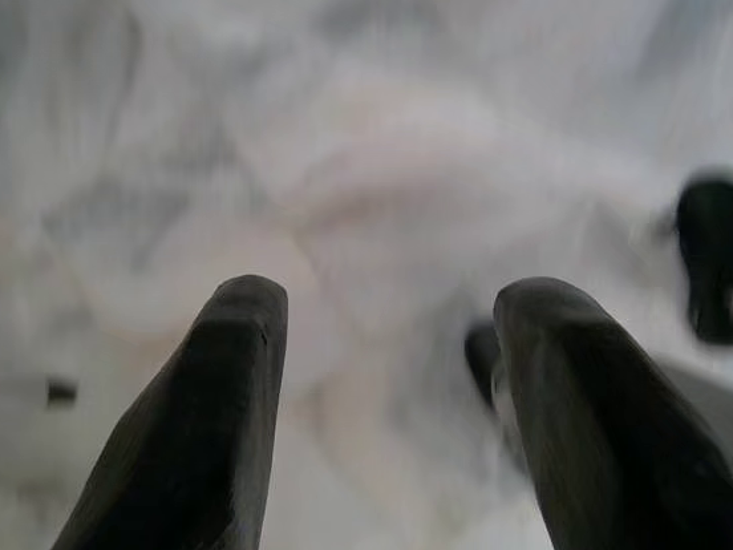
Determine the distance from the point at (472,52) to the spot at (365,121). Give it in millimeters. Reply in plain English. Straight line: 140 millimeters.
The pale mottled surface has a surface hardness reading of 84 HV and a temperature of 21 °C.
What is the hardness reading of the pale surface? The hardness reading of the pale surface is 84 HV.
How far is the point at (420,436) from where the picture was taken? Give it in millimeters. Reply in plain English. Maybe 633 millimeters.
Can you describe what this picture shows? Two dark gripper fingers point toward a blurry, pale, marble-like surface with a few out-of-focus dark objects on it.
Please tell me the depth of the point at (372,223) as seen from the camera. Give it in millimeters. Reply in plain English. Maybe 626 millimeters.
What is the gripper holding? Nothing
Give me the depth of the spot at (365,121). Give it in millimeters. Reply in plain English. The depth is 618 millimeters.
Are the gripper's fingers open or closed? Open
